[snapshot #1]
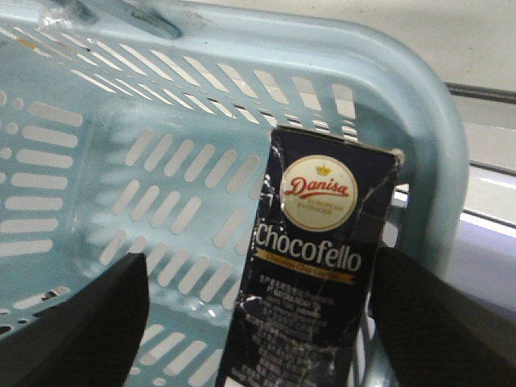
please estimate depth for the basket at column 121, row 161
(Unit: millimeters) 321 mm
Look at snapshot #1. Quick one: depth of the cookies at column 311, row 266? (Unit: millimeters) 113 mm
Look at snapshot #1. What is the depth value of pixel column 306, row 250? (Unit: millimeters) 114 mm
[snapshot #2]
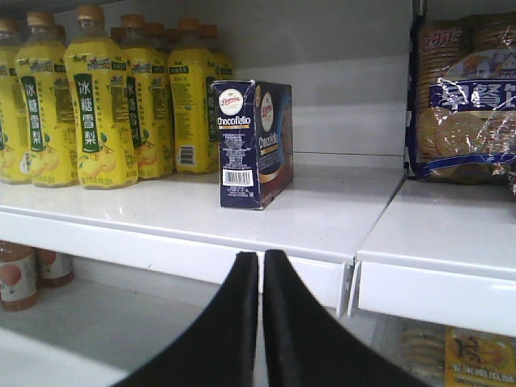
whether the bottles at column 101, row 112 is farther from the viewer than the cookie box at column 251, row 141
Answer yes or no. yes
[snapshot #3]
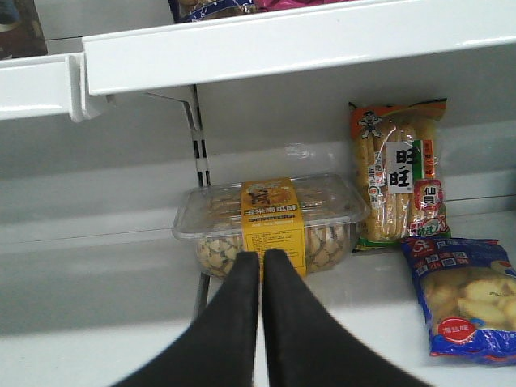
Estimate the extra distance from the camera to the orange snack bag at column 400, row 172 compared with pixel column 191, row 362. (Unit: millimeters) 481 mm
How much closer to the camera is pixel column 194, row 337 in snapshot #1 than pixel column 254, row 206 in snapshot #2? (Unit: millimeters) 94 mm
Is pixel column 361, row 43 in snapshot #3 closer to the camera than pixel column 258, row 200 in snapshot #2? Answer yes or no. yes
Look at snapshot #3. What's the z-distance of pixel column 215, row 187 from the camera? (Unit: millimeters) 612 mm
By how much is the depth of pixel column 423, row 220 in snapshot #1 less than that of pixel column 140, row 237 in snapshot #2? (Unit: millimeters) 219 mm
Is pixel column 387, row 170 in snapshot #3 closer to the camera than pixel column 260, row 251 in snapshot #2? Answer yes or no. no
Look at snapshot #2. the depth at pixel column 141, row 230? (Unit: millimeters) 344 mm
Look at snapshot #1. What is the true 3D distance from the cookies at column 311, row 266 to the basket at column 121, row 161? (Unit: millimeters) 247 mm
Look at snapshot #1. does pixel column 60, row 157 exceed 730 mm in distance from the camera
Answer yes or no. no
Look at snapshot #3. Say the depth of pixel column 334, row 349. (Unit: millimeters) 71 mm
